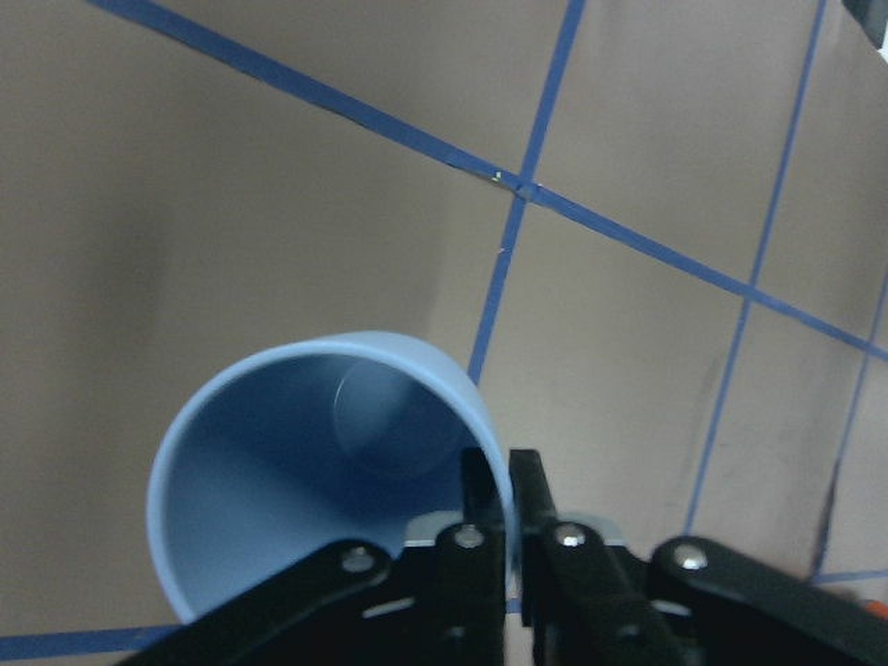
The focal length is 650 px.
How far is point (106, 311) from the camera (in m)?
0.246
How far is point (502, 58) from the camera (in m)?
0.329
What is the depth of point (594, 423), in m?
0.420
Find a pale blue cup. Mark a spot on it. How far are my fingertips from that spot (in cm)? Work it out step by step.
Where the fingertips would meet: pixel (502, 488), depth ~ 15.9 cm
Pale blue cup: pixel (325, 440), depth ~ 23.9 cm
Ahead = object depth - fingertip depth = 23.9 - 15.9 = 8.0 cm
Right of the fingertips ~ -5.9 cm
Down from the fingertips ~ 0.2 cm
Distance = sqrt(ahead**2 + right**2 + down**2) = sqrt(8.0**2 + (-5.9)**2 + 0.2**2) = 9.9 cm
